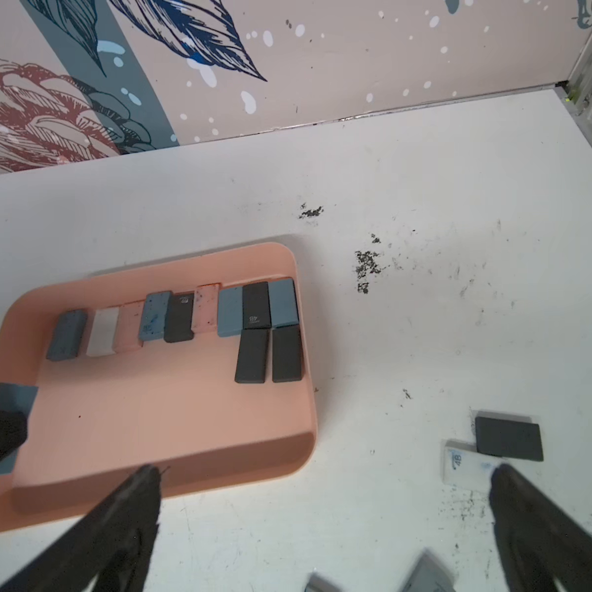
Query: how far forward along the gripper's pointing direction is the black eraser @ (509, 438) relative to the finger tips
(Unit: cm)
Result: 11.9 cm
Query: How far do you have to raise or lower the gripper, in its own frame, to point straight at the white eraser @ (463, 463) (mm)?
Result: down by 129 mm
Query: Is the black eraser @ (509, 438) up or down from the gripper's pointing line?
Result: down
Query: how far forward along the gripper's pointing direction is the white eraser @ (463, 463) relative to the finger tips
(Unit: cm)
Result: 10.7 cm
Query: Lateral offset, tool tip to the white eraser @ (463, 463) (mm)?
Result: right by 102 mm
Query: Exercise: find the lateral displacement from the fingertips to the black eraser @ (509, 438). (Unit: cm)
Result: right by 13.9 cm
